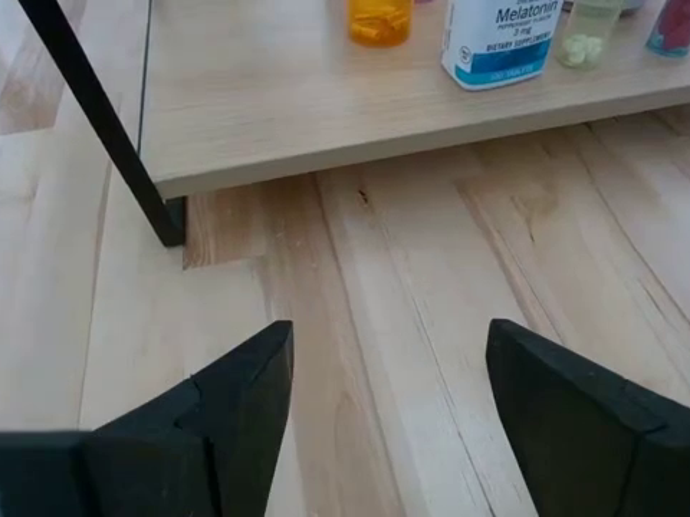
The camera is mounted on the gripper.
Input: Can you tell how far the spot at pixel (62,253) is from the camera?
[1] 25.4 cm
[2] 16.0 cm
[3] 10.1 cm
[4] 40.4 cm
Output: 1
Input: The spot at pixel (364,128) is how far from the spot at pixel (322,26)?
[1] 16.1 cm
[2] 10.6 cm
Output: 2
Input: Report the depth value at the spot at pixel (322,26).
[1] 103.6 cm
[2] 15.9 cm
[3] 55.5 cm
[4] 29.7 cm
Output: 4
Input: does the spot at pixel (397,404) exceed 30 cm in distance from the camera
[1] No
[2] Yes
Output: 1
